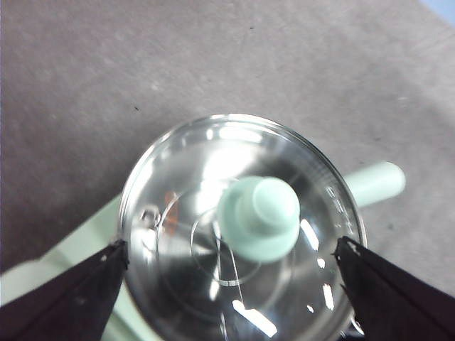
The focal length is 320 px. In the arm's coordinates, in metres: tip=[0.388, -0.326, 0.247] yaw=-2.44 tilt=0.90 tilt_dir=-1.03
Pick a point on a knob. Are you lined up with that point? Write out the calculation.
Knob: at (259, 217)
Spot straight below the gripper: (207, 287)
Offset right in the picture ≈ 0.018 m
Offset up in the picture ≈ 0.024 m
Picture right, in the arm's axes = (cos(yaw), sin(yaw)) = (cos(-2.44), sin(-2.44)) = (-0.764, -0.645)
Picture up, in the arm's axes = (-sin(yaw), cos(yaw)) = (0.645, -0.764)
Move = offset right × picture right + offset up × picture up = 0.018 × (-0.764, -0.645) + 0.024 × (0.645, -0.764) = (0.002, -0.030) m
Goal = tip + move = (0.388, -0.326) + (0.002, -0.030) = (0.390, -0.356) m
Distance to move = √(0.002² + (-0.030)²) = 0.030 m
Lined up (within 0.02 m)? 0.030 ≥ 0.02, so no
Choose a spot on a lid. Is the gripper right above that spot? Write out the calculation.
Lid: at (242, 235)
Spot straight below the gripper: (207, 287)
Offset right in the picture ≈ 0.012 m
Offset up in the picture ≈ 0.021 m
Picture right, in the arm's axes = (cos(yaw), sin(yaw)) = (cos(-2.44), sin(-2.44)) = (-0.764, -0.645)
Picture up, in the arm's axes = (-sin(yaw), cos(yaw)) = (0.645, -0.764)
Move = offset right × picture right + offset up × picture up = 0.012 × (-0.764, -0.645) + 0.021 × (0.645, -0.764) = (0.004, -0.024) m
Goal = tip + move = (0.388, -0.326) + (0.004, -0.024) = (0.392, -0.350) m
Distance to move = √(0.004² + (-0.024)²) = 0.024 m
Lined up (within 0.02 m)? 0.024 ≥ 0.02, so no
